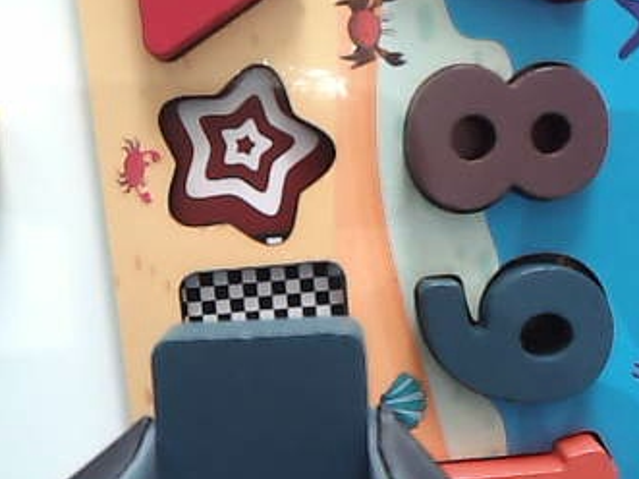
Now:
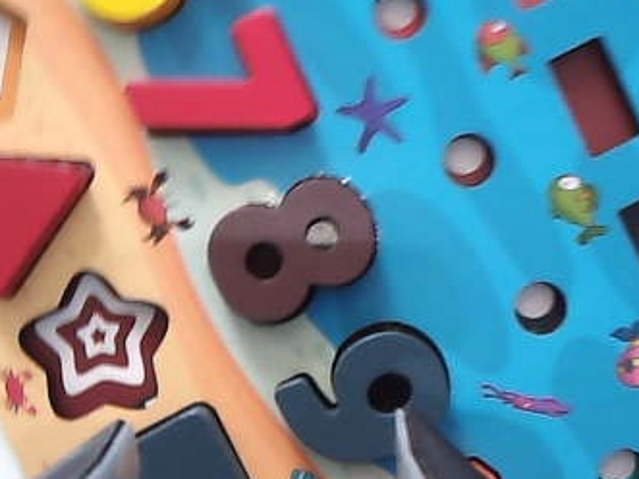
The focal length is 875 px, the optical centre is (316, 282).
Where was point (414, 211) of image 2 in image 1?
out of view
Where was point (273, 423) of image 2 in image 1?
[400, 316]
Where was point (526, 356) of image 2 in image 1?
out of view
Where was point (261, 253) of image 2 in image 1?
[472, 128]
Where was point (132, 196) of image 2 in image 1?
[349, 0]
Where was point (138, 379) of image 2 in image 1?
[271, 209]
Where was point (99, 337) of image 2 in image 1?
[246, 145]
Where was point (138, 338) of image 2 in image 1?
[288, 165]
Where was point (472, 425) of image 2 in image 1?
[609, 400]
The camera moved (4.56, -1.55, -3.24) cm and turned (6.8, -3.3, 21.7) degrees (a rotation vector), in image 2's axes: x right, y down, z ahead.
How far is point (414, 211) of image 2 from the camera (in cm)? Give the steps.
Match in image 1: out of view, so can't triangulate
Depth ≈ 22.1 cm
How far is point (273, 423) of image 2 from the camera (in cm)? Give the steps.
Match in image 1: (400, 316)
Lens distortion: small
Without the rotation = (400, 316) rotated by (-6.8, 3.3, -21.7) degrees = (478, 375)
Disparity in x = 478 - 273 = 205 px
Pixels from centre = 478 - 316 = 162 px
Depth = (focal length × move right - pixels from centre × move ahead) / disparity = (875 × 4.56 - 162 × (-3.24)) / 205 = (3990 - (-524.88)) / 205 = 4514.88 / 205 = 22.0 cm
